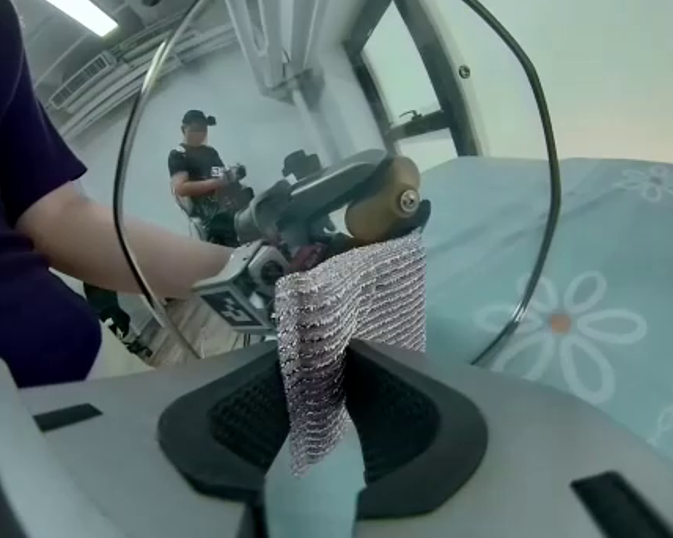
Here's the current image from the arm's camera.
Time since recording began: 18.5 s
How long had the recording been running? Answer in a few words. 18.5 seconds
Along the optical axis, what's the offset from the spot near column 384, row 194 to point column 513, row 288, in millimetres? 85 millimeters
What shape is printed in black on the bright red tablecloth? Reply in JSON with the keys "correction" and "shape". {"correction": "The cloth is light blue, not bright red, and the print is white with an orange centre, not black.", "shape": "flower"}
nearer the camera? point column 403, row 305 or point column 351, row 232 point column 403, row 305
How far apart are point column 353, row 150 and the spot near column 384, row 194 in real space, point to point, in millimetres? 2128 millimeters
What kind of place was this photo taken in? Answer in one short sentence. It was taken indoors, in a room with pale walls, a window and pipes or ducts near the ceiling.
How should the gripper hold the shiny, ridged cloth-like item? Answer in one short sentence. Pinch it firmly but gently between the jaws so that it doesn't slip or snag.
